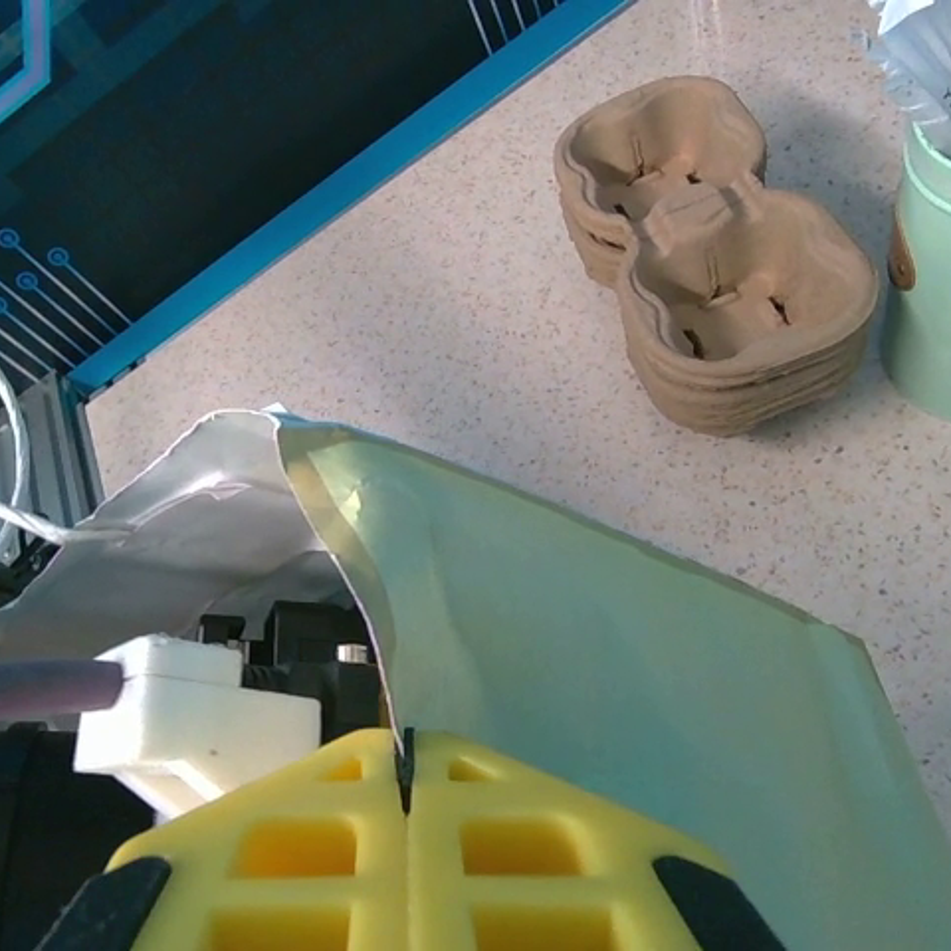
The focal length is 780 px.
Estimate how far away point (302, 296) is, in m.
0.657
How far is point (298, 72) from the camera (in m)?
0.664
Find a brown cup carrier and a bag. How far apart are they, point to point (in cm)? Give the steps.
Brown cup carrier: pixel (747, 296), depth ≈ 41.5 cm
Bag: pixel (537, 634), depth ≈ 12.2 cm
Gap in the image plane ≈ 20.8 cm
Depth gap = 41.5 - 12.2 = 29.3 cm
Total distance = √(gap in the image plane² + depth gap²) = √(20.8² + 29.3²) = 35.9 cm
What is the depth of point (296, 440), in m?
0.115
